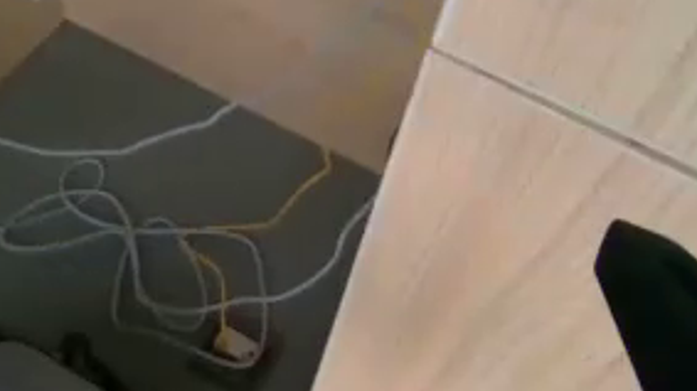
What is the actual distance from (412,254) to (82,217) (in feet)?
2.854

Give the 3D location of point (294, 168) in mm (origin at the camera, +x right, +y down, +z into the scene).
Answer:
(-91, -42, 1325)

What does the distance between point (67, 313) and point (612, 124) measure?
3.262 ft

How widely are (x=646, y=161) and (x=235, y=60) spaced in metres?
1.018

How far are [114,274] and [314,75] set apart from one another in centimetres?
43.0

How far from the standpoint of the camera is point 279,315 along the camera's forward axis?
3.946 ft

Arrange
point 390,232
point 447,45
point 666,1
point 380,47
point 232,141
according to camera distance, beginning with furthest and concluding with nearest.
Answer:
1. point 232,141
2. point 380,47
3. point 390,232
4. point 447,45
5. point 666,1

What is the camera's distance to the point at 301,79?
1.271 m

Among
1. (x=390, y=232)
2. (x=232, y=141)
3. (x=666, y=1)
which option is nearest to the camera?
(x=666, y=1)

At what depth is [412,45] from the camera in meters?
1.106

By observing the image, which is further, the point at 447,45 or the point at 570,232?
the point at 570,232

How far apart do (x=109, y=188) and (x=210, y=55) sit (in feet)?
0.895

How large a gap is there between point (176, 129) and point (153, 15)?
0.608 ft

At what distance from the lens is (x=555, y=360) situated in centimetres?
53.3

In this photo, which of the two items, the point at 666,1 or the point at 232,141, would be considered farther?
the point at 232,141

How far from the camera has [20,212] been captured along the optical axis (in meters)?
1.245

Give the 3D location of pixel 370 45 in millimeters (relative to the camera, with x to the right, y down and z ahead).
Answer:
(26, -202, 1148)

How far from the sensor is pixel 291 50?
122.9 cm

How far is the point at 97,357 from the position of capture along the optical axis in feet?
3.764

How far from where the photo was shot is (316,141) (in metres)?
1.367

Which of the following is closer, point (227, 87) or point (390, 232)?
point (390, 232)

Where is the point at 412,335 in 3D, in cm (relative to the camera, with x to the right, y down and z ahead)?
(4.6, 10.5, 60.4)

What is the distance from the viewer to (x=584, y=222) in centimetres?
41.7
